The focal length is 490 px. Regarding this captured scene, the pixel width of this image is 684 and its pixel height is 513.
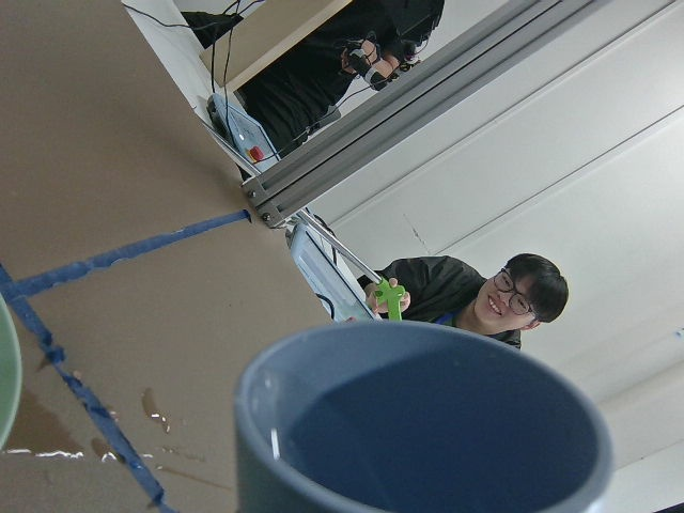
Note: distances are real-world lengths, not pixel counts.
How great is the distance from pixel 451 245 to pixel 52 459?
2.412 metres

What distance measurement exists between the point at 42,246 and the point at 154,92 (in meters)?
0.320

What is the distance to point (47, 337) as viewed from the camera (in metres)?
0.244

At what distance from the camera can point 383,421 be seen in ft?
0.522

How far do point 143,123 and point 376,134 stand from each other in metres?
0.246

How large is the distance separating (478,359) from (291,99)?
4.978 feet

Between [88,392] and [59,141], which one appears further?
[59,141]

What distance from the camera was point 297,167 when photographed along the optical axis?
1.908ft

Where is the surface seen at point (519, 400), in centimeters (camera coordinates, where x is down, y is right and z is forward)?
(4.1, 5.0, 14.0)

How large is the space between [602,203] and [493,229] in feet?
1.725

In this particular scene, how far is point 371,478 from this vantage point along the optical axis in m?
0.160

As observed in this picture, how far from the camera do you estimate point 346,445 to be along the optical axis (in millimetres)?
158

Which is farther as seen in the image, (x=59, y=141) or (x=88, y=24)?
(x=88, y=24)

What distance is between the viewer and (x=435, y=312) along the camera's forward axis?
142.3cm

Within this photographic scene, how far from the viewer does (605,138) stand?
234.7cm

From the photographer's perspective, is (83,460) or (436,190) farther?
(436,190)

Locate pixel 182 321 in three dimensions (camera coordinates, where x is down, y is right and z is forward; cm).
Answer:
(4.7, -11.5, 35.2)

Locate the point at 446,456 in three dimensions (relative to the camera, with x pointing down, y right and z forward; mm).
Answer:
(62, 32, 152)

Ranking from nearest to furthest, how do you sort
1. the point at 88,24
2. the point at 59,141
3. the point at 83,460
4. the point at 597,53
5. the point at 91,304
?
the point at 83,460 → the point at 91,304 → the point at 59,141 → the point at 88,24 → the point at 597,53

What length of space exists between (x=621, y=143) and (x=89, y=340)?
102.39 inches

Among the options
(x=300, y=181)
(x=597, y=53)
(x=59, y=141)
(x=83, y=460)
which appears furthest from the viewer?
(x=597, y=53)

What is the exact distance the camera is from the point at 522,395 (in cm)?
14.0

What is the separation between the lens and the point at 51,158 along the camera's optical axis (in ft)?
1.058
